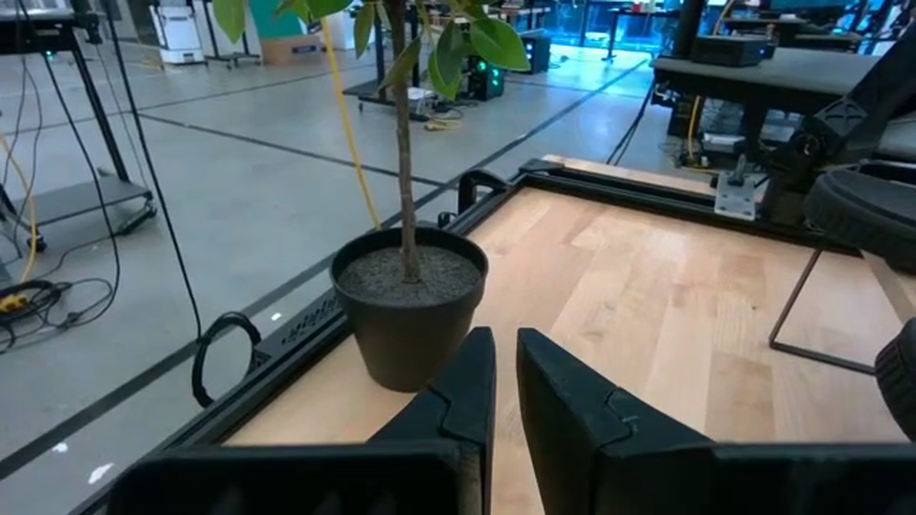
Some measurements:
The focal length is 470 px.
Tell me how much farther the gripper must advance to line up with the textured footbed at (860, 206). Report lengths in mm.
168 mm
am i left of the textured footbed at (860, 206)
yes
